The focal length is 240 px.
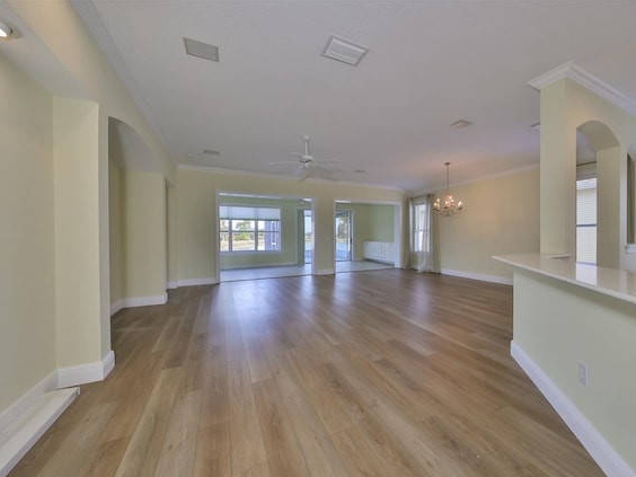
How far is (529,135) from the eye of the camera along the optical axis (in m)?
3.42

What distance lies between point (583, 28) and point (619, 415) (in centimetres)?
244

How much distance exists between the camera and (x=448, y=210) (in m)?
6.23

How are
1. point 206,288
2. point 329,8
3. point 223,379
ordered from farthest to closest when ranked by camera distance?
1. point 206,288
2. point 223,379
3. point 329,8

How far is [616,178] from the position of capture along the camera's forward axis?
2.51 metres

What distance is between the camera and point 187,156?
4855 mm

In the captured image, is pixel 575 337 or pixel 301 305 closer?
pixel 575 337

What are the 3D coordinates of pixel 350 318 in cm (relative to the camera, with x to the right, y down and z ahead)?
(45, 107, 324)

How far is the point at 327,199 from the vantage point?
6.83 metres

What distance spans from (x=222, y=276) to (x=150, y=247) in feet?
9.87

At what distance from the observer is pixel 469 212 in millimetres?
6102

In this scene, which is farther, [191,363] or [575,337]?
[191,363]

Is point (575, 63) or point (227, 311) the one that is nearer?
point (575, 63)

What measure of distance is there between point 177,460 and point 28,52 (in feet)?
7.69

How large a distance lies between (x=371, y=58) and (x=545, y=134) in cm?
172

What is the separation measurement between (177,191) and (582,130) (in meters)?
6.58

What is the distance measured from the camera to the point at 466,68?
2104mm

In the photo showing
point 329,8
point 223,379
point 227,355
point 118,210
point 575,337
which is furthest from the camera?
point 118,210

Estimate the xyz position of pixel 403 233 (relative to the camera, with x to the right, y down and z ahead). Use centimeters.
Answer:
(285, -14, 789)

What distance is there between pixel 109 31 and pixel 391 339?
354 cm

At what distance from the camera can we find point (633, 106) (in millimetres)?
2520

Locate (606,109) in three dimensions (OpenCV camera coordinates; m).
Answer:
(2.98, -1.32, 2.33)

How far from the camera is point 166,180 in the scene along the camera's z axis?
15.4 feet
